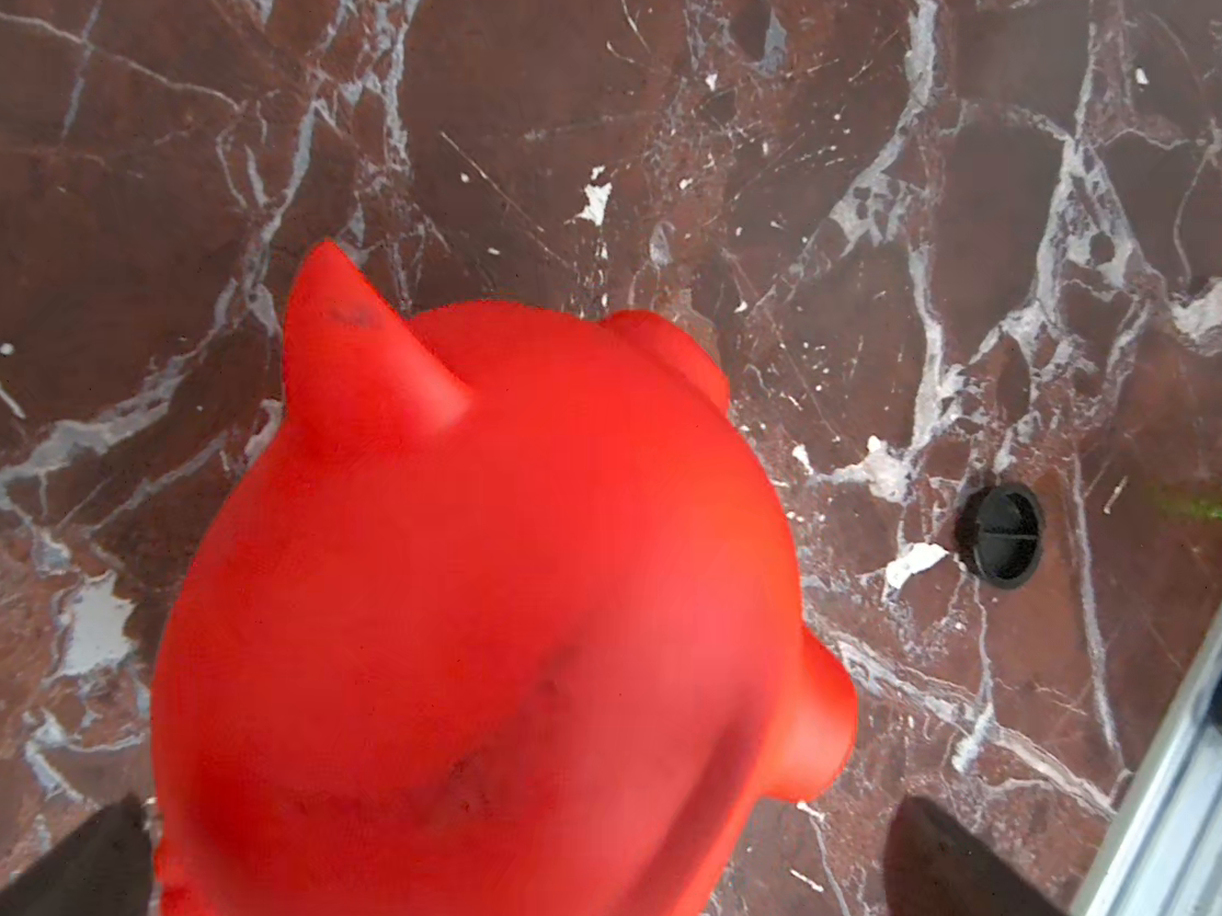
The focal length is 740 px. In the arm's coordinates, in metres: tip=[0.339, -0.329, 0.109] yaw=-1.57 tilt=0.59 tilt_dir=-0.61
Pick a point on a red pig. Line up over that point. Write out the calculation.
Red pig: pixel (492, 620)
Going straight down, the gripper lands at: (512, 839)
Gap right in the image: about -0.002 m
Gap up in the image: about 0.026 m
Image right, in the arm's axes = (cos(yaw), sin(yaw)) = (cos(-1.57), sin(-1.57)) = (0.001, -1.000)
Image up, in the arm's axes = (-sin(yaw), cos(yaw)) = (1.000, 0.001)
Move = gap right * image right + gap up * image up = -0.002 * (0.001, -1.000) + 0.026 * (1.000, 0.001) = (0.026, 0.002) m
Target = tip + move = (0.339, -0.329) + (0.026, 0.002) = (0.365, -0.327) m
Distance to move = sqrt(0.026^2 + 0.002^2) = 0.026 m
Lined up already (within 0.02 m)? 0.026 >= 0.02, so no
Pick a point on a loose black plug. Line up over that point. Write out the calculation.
Loose black plug: pixel (1002, 533)
Going straight down, the gripper lands at: (512, 839)
Gap right in the image: about 0.218 m
Gap up in the image: about 0.014 m
Image right, in the arm's axes = (cos(yaw), sin(yaw)) = (cos(-1.57), sin(-1.57)) = (0.001, -1.000)
Image up, in the arm's axes = (-sin(yaw), cos(yaw)) = (1.000, 0.001)
Move = gap right * image right + gap up * image up = 0.218 * (0.001, -1.000) + 0.014 * (1.000, 0.001) = (0.014, -0.218) m
Target = tip + move = (0.339, -0.329) + (0.014, -0.218) = (0.353, -0.547) m
Distance to move = sqrt(0.014^2 + (-0.218)^2) = 0.218 m
Lined up already (within 0.02 m)? 0.218 >= 0.02, so no
